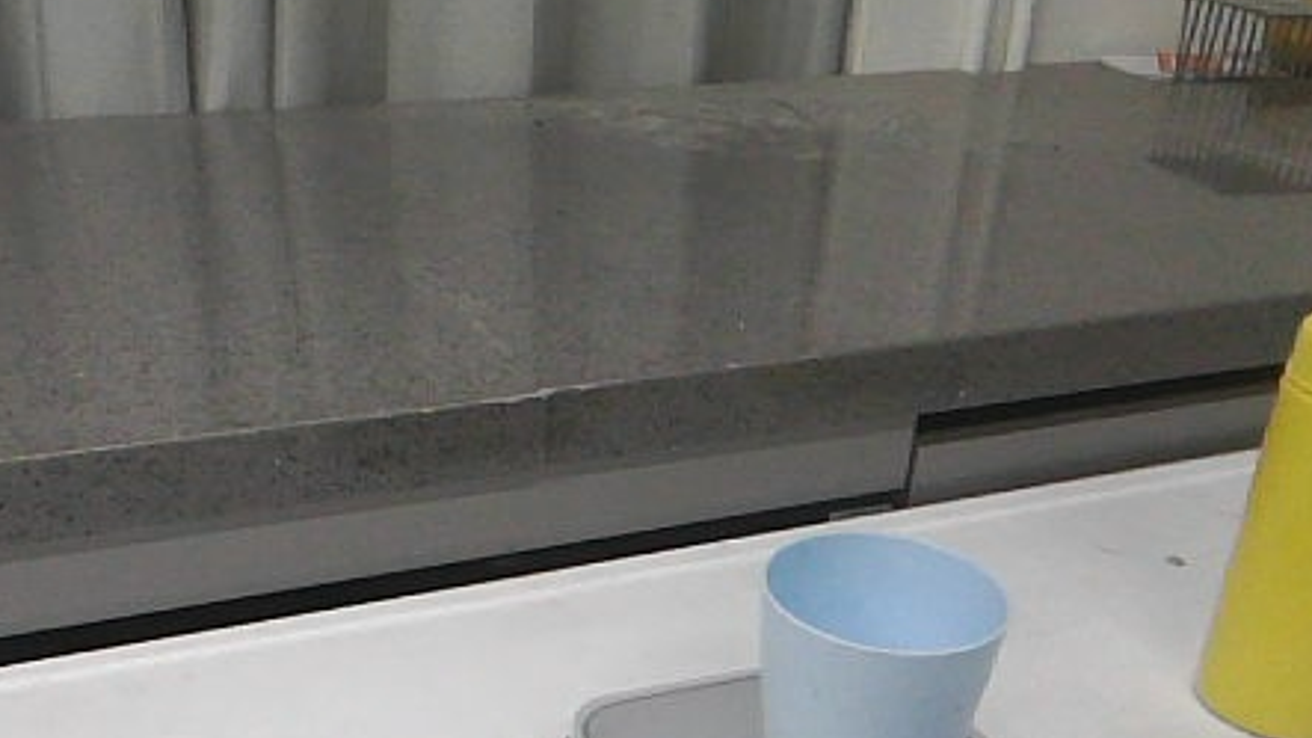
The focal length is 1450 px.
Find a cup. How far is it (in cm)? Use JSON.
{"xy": [851, 712], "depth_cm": 44.1}
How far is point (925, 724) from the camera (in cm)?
44.2
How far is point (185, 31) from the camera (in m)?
1.121
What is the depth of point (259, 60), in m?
1.143
